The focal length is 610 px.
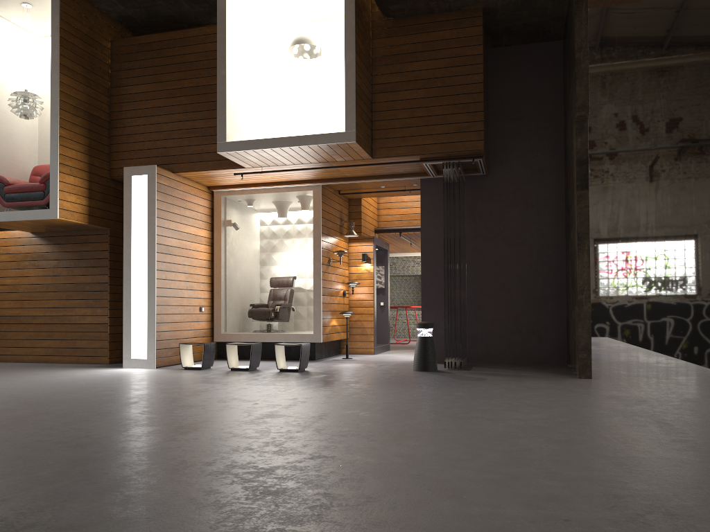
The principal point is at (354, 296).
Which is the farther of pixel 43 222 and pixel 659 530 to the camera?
pixel 43 222

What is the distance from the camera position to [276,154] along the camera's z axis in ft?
28.3

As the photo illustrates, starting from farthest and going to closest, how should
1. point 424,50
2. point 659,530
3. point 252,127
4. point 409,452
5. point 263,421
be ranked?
point 252,127
point 424,50
point 263,421
point 409,452
point 659,530

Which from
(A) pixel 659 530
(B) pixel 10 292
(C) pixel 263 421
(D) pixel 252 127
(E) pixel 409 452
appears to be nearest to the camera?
(A) pixel 659 530

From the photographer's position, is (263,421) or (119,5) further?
(119,5)

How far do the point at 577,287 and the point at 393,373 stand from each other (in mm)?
2635

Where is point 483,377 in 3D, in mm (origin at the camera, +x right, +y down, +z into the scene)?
(1614, 1020, 7708)

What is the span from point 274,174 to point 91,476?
7374 mm

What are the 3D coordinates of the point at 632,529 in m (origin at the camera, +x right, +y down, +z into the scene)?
(1.06, 0.89, 2.34)

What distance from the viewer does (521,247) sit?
31.8 ft

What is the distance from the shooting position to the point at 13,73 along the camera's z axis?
1003cm

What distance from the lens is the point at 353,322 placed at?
39.5 ft

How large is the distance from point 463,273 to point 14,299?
7582mm

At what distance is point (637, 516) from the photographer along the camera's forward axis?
2492 millimetres

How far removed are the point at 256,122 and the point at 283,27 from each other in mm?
1938

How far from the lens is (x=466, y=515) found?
251cm

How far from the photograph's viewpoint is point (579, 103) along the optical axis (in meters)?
7.45

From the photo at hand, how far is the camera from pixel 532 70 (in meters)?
9.72

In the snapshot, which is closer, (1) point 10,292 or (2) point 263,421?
(2) point 263,421

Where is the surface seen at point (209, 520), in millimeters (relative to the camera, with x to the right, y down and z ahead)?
(-587, 901, 2469)

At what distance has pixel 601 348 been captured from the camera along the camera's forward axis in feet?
44.2

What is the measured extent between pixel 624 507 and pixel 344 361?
780cm

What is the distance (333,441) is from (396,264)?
1605cm
